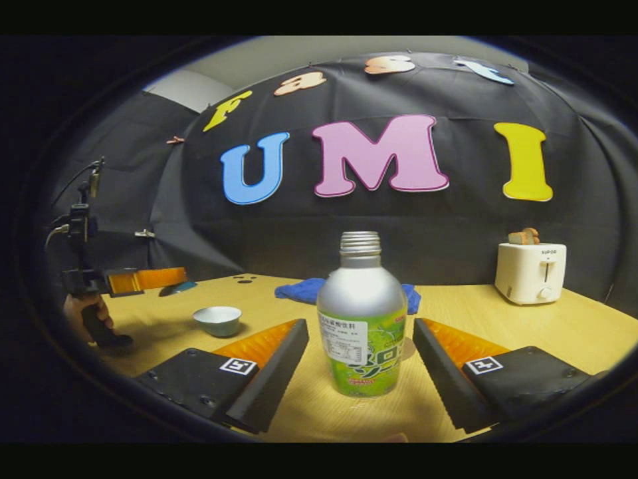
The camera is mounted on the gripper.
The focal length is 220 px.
pixel 358,106 depth (centimetres): 51.1
distance from camera to pixel 403,135 (centimetres): 47.2
pixel 222,244 depth value (centimetres): 84.1
